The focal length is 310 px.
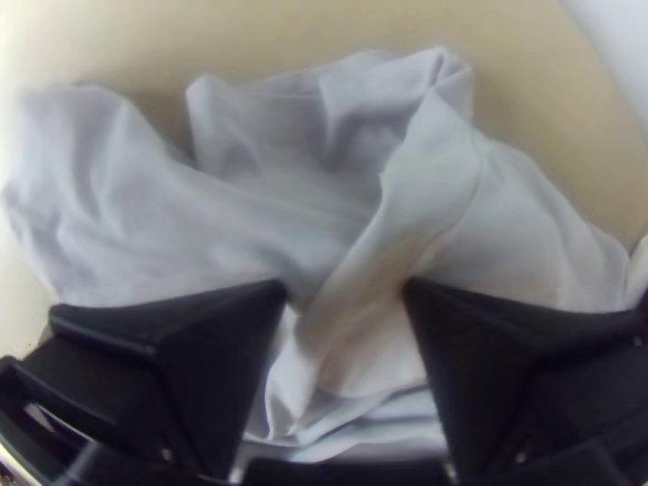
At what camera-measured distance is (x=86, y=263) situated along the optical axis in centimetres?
11.4

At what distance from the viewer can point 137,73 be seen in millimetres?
128

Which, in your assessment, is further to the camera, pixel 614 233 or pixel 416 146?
pixel 614 233

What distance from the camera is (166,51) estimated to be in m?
0.13

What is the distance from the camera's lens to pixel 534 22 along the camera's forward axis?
14.2cm

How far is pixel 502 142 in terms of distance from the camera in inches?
6.11

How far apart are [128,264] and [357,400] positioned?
11.6 centimetres

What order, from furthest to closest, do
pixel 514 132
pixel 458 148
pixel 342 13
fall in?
pixel 514 132, pixel 342 13, pixel 458 148

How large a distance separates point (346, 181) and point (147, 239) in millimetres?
87

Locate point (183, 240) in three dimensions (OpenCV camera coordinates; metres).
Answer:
(-0.056, 0.000, 0.114)

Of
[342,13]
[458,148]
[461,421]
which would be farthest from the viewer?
[342,13]

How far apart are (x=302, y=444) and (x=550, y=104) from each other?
10.13 inches

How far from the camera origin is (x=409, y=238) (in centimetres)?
10.8

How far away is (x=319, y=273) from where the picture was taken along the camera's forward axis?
0.11 m

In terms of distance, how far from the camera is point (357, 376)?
121 millimetres

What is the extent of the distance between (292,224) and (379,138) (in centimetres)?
5.2

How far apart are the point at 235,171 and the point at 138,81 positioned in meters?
0.09

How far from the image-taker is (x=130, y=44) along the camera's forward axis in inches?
4.87

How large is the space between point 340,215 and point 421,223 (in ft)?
0.10

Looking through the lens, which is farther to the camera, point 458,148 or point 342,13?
point 342,13

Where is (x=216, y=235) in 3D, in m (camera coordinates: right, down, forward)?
(-0.041, -0.002, 0.112)

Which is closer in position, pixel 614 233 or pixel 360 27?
pixel 360 27

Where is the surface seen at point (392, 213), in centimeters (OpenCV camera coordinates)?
(2.4, -1.0, 10.5)
